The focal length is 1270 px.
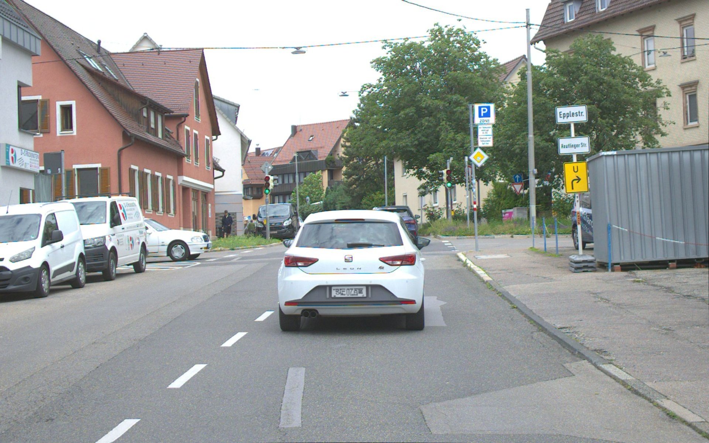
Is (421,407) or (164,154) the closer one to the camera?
(421,407)

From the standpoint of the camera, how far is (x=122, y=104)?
49.7 meters

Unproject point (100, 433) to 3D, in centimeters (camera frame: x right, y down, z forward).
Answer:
(-173, 148, 869)

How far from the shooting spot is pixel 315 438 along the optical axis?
8.48m

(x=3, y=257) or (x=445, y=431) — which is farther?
(x=3, y=257)

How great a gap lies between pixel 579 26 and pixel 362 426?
212ft

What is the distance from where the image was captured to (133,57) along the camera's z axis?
61.9 metres

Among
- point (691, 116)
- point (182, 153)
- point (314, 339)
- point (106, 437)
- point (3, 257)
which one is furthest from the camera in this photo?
point (691, 116)

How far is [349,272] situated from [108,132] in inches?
1422

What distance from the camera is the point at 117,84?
2037 inches

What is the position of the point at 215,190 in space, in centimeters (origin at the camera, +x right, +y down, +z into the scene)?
(-690, -132, 6376)

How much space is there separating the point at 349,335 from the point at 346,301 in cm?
121

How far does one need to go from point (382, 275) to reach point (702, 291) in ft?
23.7

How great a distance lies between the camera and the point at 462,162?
198ft

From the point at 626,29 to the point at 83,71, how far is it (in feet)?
103

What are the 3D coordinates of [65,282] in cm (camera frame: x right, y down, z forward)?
(-553, 125, 2439)

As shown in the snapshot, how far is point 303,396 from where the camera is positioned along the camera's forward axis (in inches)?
400

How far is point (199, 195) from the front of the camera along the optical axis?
60450mm

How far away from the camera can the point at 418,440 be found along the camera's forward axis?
834 cm

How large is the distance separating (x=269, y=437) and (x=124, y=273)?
2101cm

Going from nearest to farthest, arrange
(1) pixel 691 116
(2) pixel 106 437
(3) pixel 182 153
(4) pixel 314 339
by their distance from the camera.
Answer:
1. (2) pixel 106 437
2. (4) pixel 314 339
3. (3) pixel 182 153
4. (1) pixel 691 116

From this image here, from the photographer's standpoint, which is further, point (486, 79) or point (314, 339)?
point (486, 79)

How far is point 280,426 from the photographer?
29.0 ft
